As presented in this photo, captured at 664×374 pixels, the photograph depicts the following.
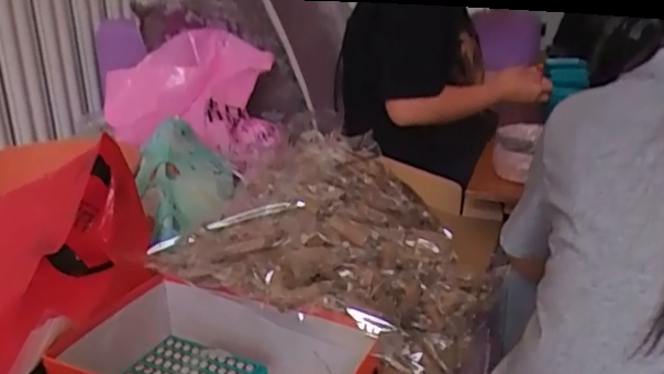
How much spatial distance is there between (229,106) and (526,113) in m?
0.562

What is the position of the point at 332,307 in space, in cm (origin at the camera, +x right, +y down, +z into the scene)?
(0.1, 12.9, 66.5)

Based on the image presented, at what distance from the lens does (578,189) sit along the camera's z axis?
0.526 meters

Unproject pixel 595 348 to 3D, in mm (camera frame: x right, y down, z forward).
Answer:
(206, 126, 486)

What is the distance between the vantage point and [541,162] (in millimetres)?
610

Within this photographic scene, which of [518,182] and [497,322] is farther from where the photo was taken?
[518,182]

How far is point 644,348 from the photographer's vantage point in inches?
17.69

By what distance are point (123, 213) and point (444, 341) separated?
42.2cm

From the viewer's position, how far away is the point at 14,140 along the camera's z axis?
4.297ft

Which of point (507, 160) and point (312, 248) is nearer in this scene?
point (312, 248)

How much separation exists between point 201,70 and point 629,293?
3.117 ft

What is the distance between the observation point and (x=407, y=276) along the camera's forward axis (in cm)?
74.7

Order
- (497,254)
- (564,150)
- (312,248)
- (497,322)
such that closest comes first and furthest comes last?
(564,150)
(312,248)
(497,322)
(497,254)

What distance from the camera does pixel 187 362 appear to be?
638mm

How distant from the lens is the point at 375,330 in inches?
25.21

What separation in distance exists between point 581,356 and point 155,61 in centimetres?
95.3

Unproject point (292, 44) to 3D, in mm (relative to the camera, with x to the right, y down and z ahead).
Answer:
(-88, -319, 1392)

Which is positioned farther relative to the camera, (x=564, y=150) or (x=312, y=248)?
(x=312, y=248)

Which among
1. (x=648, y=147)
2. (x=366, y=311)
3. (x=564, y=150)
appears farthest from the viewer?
(x=366, y=311)

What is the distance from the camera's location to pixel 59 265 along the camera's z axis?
0.689m

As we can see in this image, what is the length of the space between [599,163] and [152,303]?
0.527m

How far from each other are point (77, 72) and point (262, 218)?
893mm

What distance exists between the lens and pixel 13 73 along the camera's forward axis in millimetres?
1305
